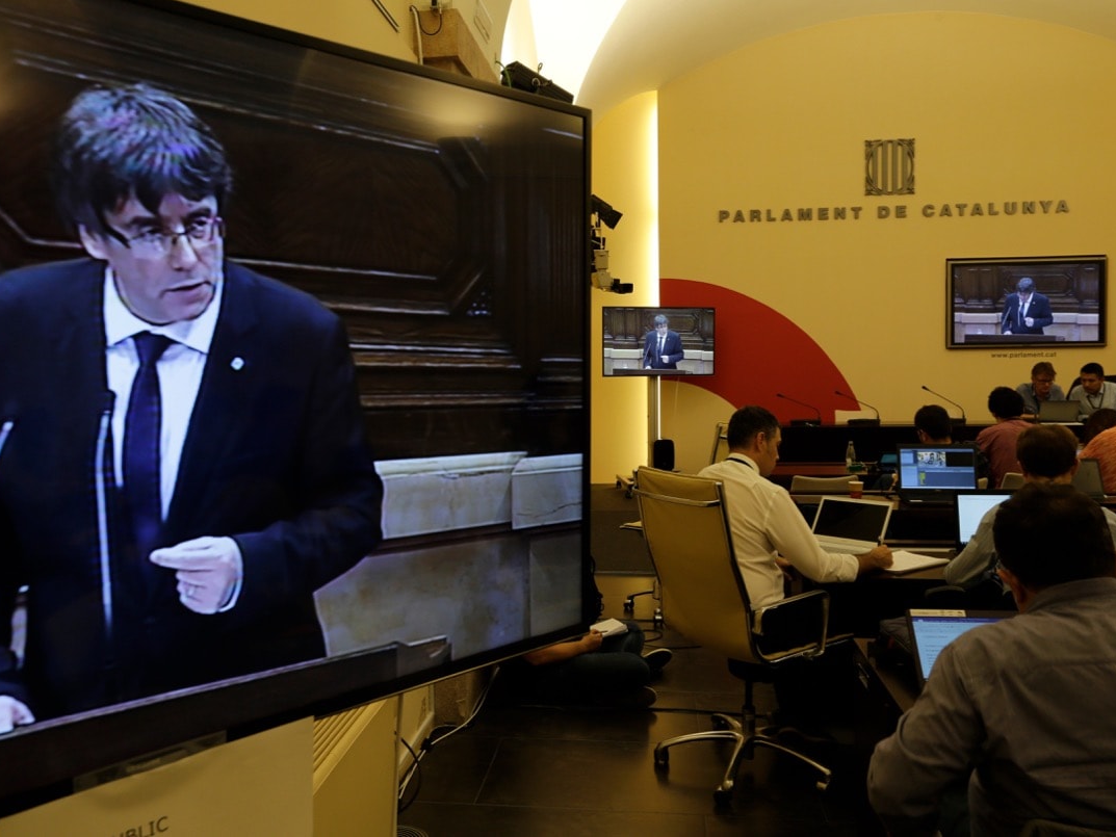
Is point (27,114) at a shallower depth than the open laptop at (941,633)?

yes

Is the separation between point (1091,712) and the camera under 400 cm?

yes

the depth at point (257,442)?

166 cm

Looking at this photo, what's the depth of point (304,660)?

172 cm

